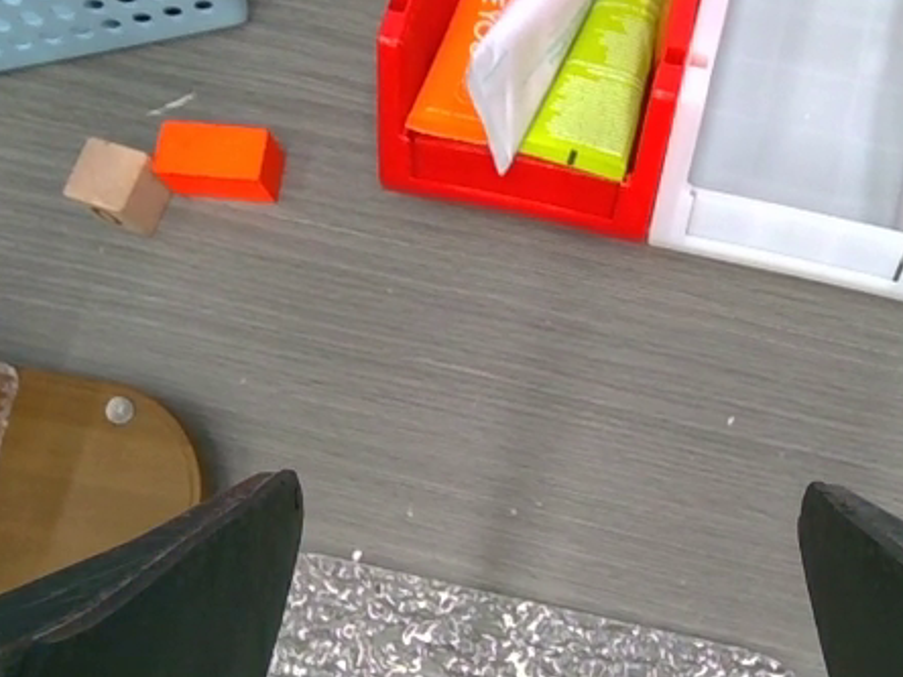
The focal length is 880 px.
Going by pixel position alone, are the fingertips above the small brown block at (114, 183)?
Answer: no
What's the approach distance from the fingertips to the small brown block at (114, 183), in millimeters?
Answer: 239 mm
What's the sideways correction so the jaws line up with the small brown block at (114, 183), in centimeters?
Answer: left by 19.6 cm
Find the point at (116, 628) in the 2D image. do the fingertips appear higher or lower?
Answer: higher
